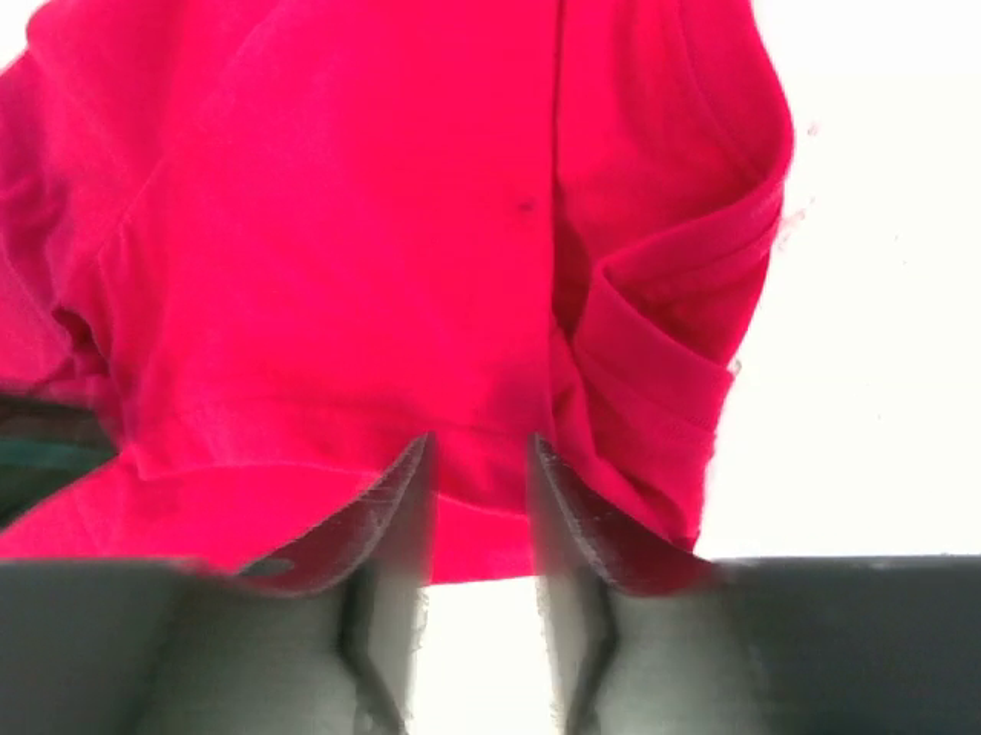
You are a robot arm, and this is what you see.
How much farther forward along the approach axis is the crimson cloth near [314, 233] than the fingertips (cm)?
7.2 centimetres
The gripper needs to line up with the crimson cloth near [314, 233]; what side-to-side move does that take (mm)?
51 millimetres to the left
